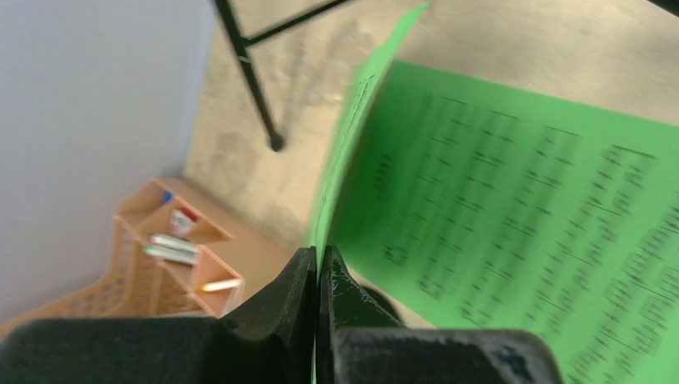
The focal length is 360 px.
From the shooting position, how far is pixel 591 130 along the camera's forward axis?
0.245 meters

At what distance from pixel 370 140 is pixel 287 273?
0.262 meters

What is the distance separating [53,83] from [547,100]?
22.02 inches

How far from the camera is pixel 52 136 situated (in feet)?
1.557

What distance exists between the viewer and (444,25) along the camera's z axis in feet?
1.015

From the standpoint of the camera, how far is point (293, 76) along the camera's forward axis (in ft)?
1.399

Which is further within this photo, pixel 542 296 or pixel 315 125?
pixel 315 125

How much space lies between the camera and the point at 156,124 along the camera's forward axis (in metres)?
0.562

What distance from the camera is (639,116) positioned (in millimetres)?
229

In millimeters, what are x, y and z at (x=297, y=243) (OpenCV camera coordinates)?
(-50, 61, 426)

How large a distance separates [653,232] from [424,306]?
0.577ft

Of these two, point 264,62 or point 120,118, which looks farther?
point 120,118

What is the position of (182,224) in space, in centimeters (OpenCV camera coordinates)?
(-22.3, 4.7, 51.1)

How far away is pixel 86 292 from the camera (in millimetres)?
555

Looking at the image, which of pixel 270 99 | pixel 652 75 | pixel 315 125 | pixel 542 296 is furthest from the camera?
pixel 270 99

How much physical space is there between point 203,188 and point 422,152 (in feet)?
1.211

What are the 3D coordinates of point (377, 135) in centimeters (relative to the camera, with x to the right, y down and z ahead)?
(3.7, -5.6, 35.4)

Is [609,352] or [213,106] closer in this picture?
[609,352]

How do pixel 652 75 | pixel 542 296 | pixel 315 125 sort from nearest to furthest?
1. pixel 652 75
2. pixel 542 296
3. pixel 315 125

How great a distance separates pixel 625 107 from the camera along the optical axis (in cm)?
23.4

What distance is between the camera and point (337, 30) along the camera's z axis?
0.384 m

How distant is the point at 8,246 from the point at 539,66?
2.178ft

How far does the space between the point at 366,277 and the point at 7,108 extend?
0.477 m
